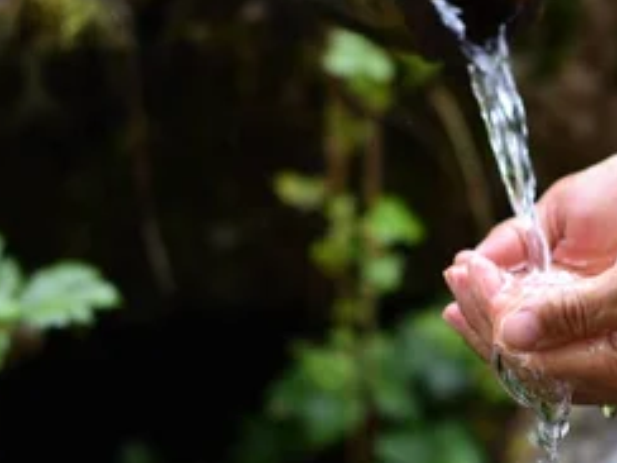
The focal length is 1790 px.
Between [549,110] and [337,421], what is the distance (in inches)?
27.8

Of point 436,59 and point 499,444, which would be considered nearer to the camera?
point 436,59

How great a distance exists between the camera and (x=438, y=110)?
3.38m

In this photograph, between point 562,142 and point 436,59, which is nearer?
point 436,59

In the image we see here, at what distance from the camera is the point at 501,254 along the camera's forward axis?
234 centimetres

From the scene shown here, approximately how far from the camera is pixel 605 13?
3377 millimetres

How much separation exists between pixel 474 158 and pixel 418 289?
1.12 ft

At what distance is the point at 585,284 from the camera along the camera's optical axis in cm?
202

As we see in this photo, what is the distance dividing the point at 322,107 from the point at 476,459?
0.70 meters

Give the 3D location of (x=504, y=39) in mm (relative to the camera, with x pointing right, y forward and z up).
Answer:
(261, 2394, 257)

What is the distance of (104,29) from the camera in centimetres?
311

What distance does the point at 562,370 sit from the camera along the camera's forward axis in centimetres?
207

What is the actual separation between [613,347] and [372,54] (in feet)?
3.70

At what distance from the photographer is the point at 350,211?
3.26 meters

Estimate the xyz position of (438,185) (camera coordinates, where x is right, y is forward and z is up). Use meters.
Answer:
(0.25, 3.47, 0.09)

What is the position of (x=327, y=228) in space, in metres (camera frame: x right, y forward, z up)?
(0.04, 3.44, 0.00)

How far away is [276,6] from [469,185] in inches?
20.3

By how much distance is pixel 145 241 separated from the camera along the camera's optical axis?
10.8 ft

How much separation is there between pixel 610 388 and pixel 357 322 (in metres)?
1.41

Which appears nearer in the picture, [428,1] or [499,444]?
[428,1]

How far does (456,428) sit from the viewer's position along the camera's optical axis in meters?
3.28
